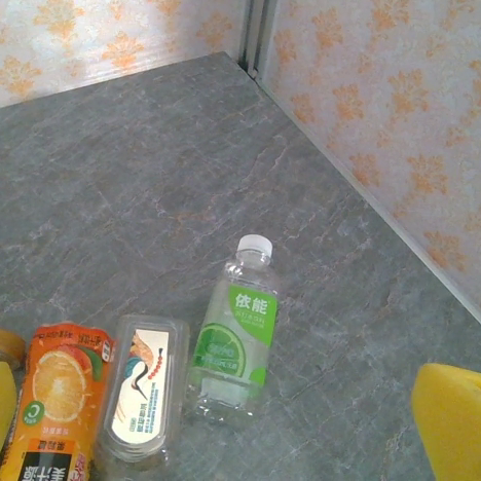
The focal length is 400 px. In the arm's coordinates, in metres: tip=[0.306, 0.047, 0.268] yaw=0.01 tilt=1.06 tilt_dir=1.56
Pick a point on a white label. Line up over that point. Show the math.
White label: pixel (138, 416)
Spot straight below the gripper: (204, 469)
Offset right in the picture: about -0.046 m
Offset up in the picture: about 0.027 m
Picture right, in the arm's axes = (cos(yaw), sin(yaw)) = (cos(0.01), sin(0.01)) = (1.000, 0.010)
Picture up, in the arm's axes = (-sin(yaw), cos(yaw)) = (-0.010, 1.000)
Move = offset right * picture right + offset up * picture up = -0.046 * (1.000, 0.010) + 0.027 * (-0.010, 1.000) = (-0.046, 0.027) m
New position = tip + move = (0.306, 0.047) + (-0.046, 0.027) = (0.260, 0.074) m
Length of the move = sqrt((-0.046)^2 + 0.027^2) = 0.053 m
Already lined up (within 0.02 m)? 0.053 >= 0.02, so no
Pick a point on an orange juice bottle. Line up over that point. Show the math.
Orange juice bottle: pixel (56, 421)
Spot straight below the gripper: (204, 469)
Offset right in the picture: about -0.100 m
Offset up in the picture: about 0.023 m
Picture right, in the arm's axes = (cos(yaw), sin(yaw)) = (cos(0.01), sin(0.01)) = (1.000, 0.010)
Picture up, in the arm's axes = (-sin(yaw), cos(yaw)) = (-0.010, 1.000)
Move = offset right * picture right + offset up * picture up = -0.100 * (1.000, 0.010) + 0.023 * (-0.010, 1.000) = (-0.100, 0.022) m
New position = tip + move = (0.306, 0.047) + (-0.100, 0.022) = (0.206, 0.069) m
Length of the move = sqrt((-0.100)^2 + 0.022^2) = 0.102 m
Already lined up (within 0.02 m)? 0.102 >= 0.02, so no
